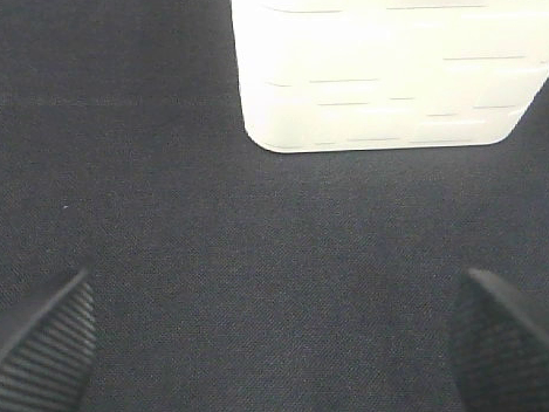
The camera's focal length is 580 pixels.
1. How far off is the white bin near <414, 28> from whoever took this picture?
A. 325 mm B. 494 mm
A
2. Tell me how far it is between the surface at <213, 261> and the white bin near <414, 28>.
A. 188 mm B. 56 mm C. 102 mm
A
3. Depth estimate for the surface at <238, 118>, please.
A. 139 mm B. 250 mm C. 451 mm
C
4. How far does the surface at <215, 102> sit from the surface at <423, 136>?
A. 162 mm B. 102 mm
A
